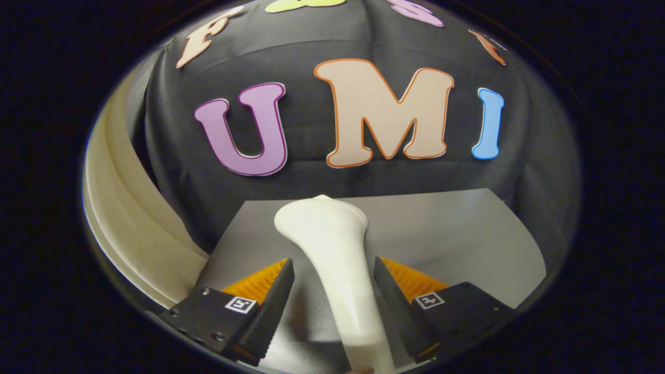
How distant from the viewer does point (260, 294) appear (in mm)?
84

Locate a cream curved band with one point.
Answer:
[130, 218]

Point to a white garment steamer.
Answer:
[332, 244]

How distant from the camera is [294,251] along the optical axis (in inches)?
9.79
